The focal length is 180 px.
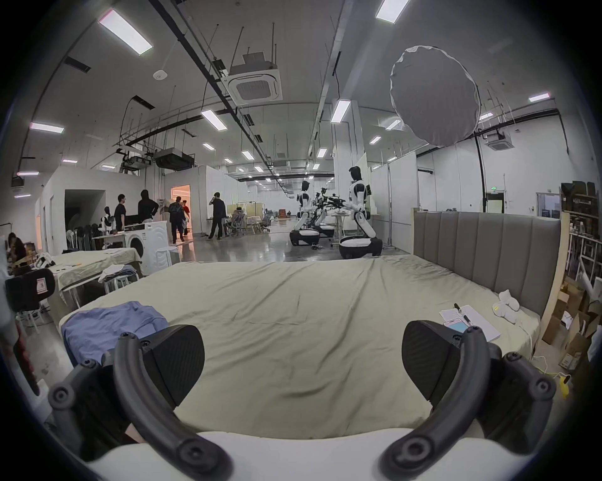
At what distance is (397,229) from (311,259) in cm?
183.9

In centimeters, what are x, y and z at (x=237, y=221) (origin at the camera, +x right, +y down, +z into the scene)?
(-257.1, -76.5, 694.6)

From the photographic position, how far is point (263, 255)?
11.946 feet

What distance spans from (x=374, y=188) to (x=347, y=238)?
6.473 feet

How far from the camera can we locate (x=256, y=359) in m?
0.371

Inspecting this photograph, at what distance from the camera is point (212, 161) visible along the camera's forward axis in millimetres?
7515

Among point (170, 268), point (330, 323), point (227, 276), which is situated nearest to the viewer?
point (330, 323)

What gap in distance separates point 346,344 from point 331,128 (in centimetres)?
755.8

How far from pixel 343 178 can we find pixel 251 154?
4414 millimetres

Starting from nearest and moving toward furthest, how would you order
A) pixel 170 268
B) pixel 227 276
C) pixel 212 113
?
pixel 227 276
pixel 170 268
pixel 212 113

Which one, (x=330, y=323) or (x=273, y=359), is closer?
(x=273, y=359)

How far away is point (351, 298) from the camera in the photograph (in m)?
0.686

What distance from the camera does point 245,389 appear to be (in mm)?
273

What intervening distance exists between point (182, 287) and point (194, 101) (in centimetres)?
619.1

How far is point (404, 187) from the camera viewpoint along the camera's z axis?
2.806 metres

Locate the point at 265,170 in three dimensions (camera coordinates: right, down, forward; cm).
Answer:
(-173.9, -347.1, 833.0)

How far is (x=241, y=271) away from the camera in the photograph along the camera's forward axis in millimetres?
1109

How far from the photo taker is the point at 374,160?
25.886ft

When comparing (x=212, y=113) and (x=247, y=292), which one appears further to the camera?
(x=212, y=113)

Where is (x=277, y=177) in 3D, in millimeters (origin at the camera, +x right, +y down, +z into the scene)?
(-1128, -3024, 8095)

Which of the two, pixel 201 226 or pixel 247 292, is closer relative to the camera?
pixel 247 292

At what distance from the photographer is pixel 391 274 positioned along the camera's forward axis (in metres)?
0.904

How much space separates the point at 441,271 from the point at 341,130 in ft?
22.486
